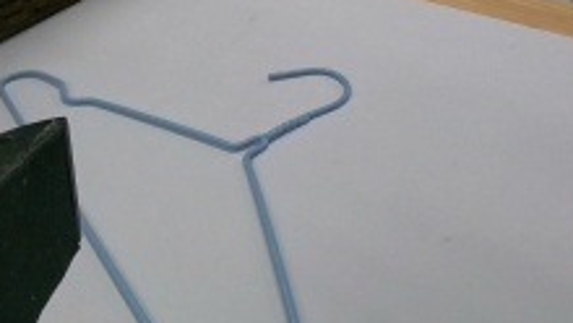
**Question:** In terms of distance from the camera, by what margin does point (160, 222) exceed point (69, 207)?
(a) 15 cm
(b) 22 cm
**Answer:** (b) 22 cm

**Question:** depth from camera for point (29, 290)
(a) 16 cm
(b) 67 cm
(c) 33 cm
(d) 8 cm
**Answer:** (d) 8 cm

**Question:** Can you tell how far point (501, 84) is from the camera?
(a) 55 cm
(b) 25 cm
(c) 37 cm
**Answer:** (c) 37 cm

